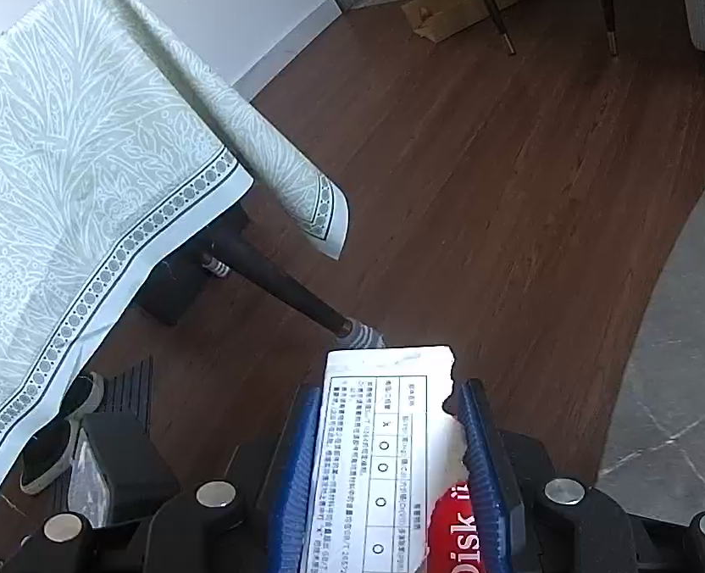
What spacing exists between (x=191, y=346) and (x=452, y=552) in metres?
1.133

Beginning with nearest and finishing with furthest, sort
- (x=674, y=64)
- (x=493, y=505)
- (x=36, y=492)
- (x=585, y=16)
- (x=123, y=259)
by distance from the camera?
(x=493, y=505)
(x=123, y=259)
(x=674, y=64)
(x=36, y=492)
(x=585, y=16)

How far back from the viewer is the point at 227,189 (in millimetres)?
505

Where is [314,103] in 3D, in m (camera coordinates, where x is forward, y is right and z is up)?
(1.614, -0.128, 0.589)

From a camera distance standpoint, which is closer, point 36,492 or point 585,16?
point 36,492

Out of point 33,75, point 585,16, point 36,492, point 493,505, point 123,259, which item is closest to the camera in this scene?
point 493,505

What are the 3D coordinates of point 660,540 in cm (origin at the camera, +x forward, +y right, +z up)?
(6.7, 4.9, -4.3)

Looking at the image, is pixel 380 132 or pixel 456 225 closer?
pixel 456 225

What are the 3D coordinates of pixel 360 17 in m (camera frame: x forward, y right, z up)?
(1.954, 0.020, 1.111)

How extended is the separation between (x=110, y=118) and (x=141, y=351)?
3.036 feet

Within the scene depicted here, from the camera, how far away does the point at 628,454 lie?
0.140 meters

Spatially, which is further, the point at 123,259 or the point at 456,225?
the point at 456,225

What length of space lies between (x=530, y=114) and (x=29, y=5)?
1547 millimetres

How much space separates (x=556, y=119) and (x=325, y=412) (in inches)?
42.36

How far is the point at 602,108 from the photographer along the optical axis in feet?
3.175

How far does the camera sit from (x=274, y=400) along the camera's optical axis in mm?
935

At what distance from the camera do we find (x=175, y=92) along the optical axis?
45.5 centimetres

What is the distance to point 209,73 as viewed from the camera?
0.471 m

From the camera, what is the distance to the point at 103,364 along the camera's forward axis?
1299 mm

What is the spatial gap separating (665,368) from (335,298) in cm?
87.9

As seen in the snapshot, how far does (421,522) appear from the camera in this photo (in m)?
0.097

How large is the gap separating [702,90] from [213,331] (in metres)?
1.196

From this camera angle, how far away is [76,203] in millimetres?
444
